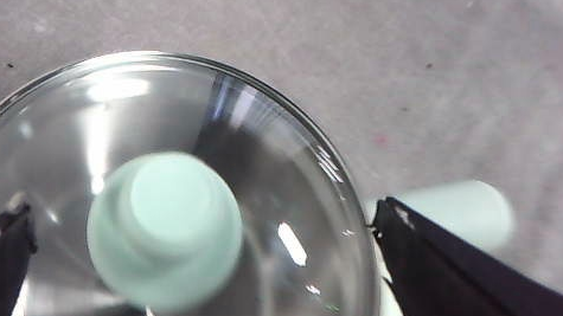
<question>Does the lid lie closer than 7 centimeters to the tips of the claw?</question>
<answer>Yes.</answer>
